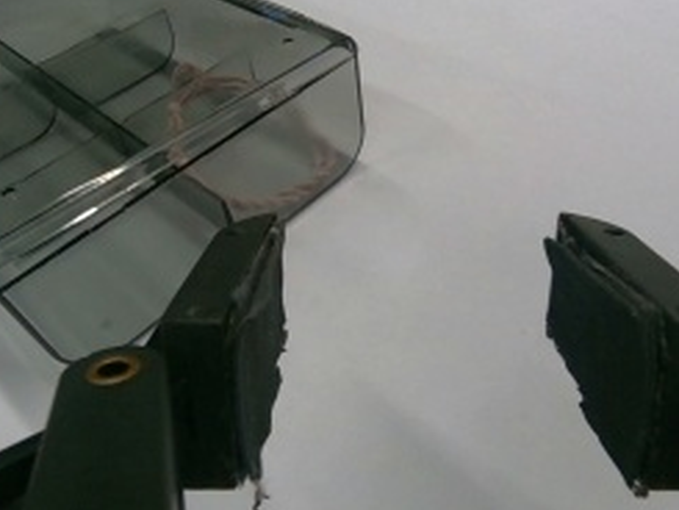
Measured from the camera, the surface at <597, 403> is 9 cm away.
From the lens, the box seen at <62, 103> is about 25 cm away.
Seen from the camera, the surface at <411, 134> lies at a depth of 23 cm.
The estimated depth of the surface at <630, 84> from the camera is 23 cm.
